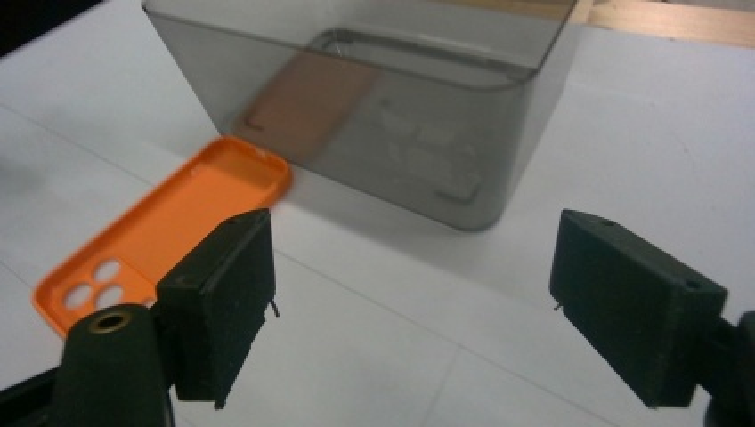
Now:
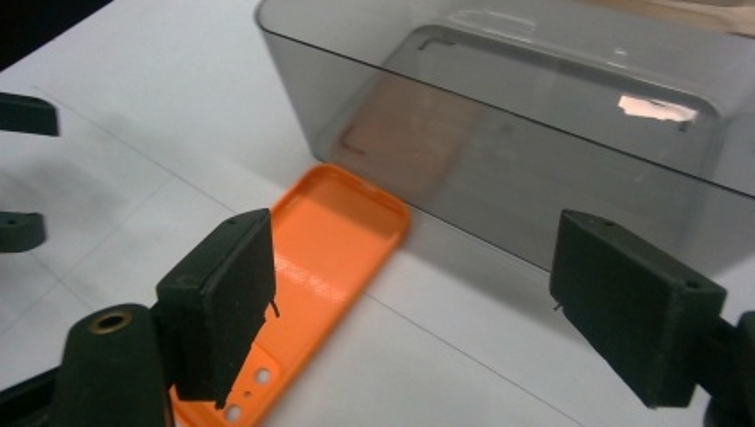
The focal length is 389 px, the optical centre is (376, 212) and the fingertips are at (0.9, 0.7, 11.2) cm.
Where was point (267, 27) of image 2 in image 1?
[152, 9]
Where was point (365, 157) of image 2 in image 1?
[263, 131]
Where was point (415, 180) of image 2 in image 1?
[301, 145]
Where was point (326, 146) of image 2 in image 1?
[230, 124]
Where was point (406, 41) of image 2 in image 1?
[312, 43]
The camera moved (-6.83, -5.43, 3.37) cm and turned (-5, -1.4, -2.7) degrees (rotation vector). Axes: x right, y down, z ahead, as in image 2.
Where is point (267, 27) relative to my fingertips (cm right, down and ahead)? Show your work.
Same point in image 1: (152, 9)
Lens distortion: small
With the camera's turn undone = (152, 9) rotated by (5, 1.4, 2.7) degrees = (164, -44)
Parallax in x = 164 − 267 = -103 px
Pixels from centre = 164 − 376 = -212 px
Depth = (focal length × move right − pixels from centre × move ahead) / parallax = (389 × (-6.83) − (-212) × 3.37) / (-103) = (-2656.87 − (-714.44)) / (-103) = -1942.43 / (-103) = 18.9 cm
Right of the camera = (x − centre x) × depth / focal length = (267 − 376) × 18.9 / 389 = -5.3 cm
Down from the camera = (y − centre y) × depth / focal length = (27 − 212) × 18.9 / 389 = -9.0 cm
From the fingertips = (right, down, depth) − fingertips = (-5.3, -9.0, 18.9) − (0.9, 0.7, 11.2) = (-6.2, -9.7, 7.7) cm
Would the fingertips close on that exact spot? no
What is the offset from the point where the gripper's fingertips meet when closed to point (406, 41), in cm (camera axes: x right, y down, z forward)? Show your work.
Same point in image 1: (312, 43)
Lens distortion: small
With the camera's turn undone = (312, 43) rotated by (5, 1.4, 2.7) degrees = (328, -1)
Parallax in x = 328 − 406 = -78 px
Pixels from centre = 328 − 376 = -48 px
Depth = (focal length × move right − pixels from centre × move ahead) / parallax = (389 × (-6.83) − (-48) × 3.37) / (-78) = (-2656.87 − (-161.76)) / (-78) = -2495.11 / (-78) = 32.0 cm
Right of the camera = (x − centre x) × depth / focal length = (406 − 376) × 32.0 / 389 = 2.5 cm
Down from the camera = (y − centre y) × depth / focal length = (41 − 212) × 32.0 / 389 = -14.1 cm
From the fingertips = (right, down, depth) − fingertips = (2.5, -14.1, 32.0) − (0.9, 0.7, 11.2) = (1.6, -14.8, 20.8) cm
Would the fingertips close on that exact spot? no
